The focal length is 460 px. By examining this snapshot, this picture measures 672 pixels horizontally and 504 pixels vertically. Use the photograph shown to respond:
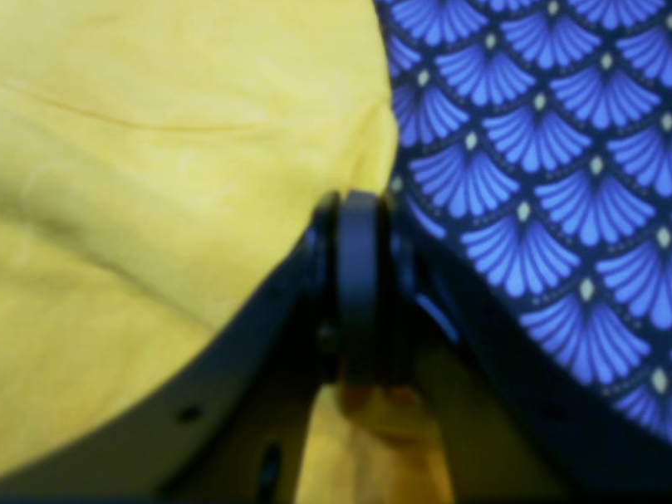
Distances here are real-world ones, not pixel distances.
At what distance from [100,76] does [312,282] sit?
0.401 feet

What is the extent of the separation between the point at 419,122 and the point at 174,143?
3.04 inches

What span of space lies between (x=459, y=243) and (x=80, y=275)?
4.32 inches

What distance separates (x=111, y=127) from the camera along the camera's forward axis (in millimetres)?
153

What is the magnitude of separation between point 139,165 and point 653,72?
6.52 inches

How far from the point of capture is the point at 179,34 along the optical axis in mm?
163

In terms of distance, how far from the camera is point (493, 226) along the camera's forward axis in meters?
0.13

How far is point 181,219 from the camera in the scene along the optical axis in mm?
135

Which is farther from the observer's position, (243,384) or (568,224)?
(568,224)

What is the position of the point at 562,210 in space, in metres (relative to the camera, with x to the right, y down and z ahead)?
(0.067, -0.012, 0.129)

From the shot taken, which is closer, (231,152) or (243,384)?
(243,384)

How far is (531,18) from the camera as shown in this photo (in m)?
0.15

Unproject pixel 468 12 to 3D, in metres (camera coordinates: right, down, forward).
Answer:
(0.046, -0.084, 0.157)

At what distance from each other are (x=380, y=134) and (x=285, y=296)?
7.4 cm

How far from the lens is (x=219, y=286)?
126 millimetres

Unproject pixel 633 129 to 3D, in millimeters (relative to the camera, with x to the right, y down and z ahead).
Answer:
(92, -38, 133)

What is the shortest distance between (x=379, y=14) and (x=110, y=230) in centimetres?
11.4

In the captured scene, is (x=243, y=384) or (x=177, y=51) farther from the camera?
(x=177, y=51)

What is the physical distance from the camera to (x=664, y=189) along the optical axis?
12.5 cm

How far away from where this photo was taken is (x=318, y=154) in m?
0.14

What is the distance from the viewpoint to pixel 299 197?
133 mm
